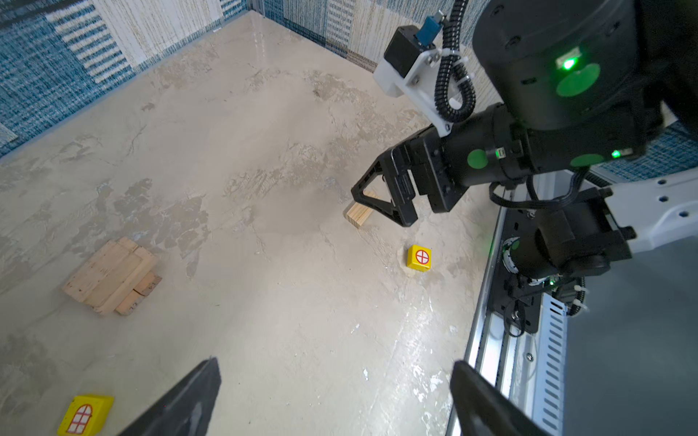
In the image, the sideways direction toward the wood block tower at (111, 275) for the gripper is left.
The side of the image the wood block tower at (111, 275) must move toward to reach the brick at (361, 216) is the right.
